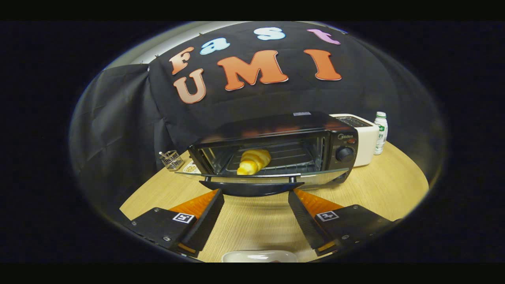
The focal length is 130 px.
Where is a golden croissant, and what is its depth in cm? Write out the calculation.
Position in the image: (253, 161)
Edges: (240, 162), (270, 162)
Apparent size = 270 - 240 = 30 px
Real size ~ 8.0 cm
Depth = focal length * real size / apparent size = 130 * 8.0 / 30 = 34.7 cm
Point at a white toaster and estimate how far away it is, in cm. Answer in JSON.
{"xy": [365, 138], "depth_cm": 26.3}
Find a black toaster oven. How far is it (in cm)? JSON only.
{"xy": [335, 134], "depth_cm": 19.7}
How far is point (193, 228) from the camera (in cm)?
6.7
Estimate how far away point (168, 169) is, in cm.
58.1
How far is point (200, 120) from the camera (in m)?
0.884
